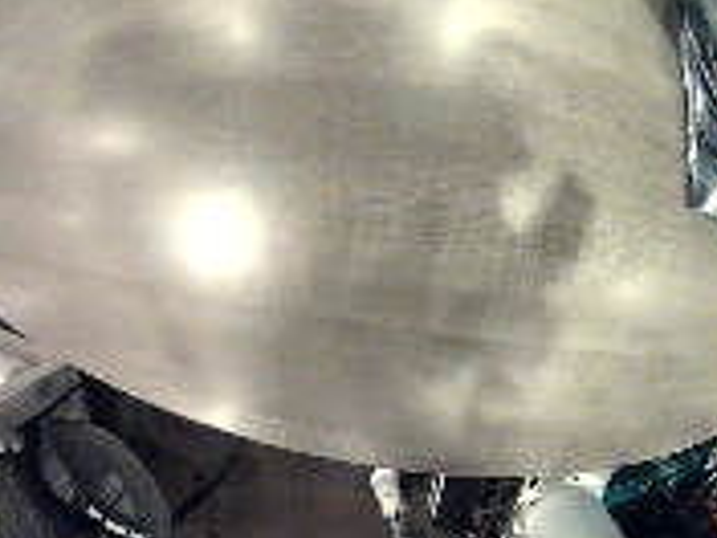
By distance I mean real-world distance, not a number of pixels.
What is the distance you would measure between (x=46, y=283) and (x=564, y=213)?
0.379 metres

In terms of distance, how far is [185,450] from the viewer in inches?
41.07

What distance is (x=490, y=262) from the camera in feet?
0.533

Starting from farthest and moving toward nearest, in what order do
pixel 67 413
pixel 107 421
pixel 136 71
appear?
pixel 107 421
pixel 67 413
pixel 136 71

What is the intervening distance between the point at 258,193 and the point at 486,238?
0.127 metres

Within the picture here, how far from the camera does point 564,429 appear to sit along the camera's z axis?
17.7cm

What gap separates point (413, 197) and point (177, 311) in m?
0.159

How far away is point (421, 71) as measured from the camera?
0.487ft

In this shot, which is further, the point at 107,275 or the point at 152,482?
the point at 152,482

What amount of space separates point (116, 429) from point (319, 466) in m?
0.993

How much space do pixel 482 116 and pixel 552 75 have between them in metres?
0.057

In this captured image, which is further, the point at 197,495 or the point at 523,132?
the point at 197,495

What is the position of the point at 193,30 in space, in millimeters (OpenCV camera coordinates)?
(-102, -156, 146)

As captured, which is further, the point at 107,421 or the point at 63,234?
the point at 107,421

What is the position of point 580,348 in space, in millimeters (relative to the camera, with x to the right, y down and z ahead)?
(143, 50, 168)

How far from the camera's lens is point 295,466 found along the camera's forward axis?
1049 mm

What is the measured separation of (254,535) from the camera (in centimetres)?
113.6

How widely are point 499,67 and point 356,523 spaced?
5.065 ft

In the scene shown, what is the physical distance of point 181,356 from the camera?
177 millimetres

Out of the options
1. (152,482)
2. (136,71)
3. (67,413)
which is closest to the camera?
(136,71)

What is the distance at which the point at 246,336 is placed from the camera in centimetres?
17.3

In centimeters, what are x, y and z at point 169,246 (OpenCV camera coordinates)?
(-11.7, -1.4, 16.7)

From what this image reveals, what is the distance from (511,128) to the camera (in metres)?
0.151
